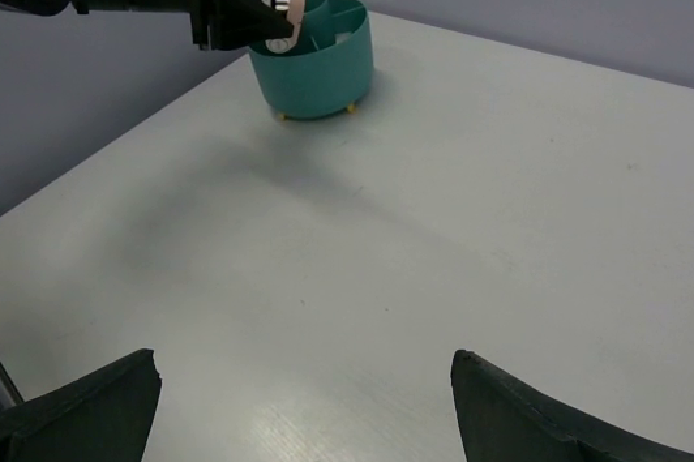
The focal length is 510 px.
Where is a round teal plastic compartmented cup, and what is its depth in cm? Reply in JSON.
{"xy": [316, 80], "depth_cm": 57.0}
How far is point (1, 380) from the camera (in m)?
0.49
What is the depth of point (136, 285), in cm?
52.9
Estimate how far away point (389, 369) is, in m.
0.41
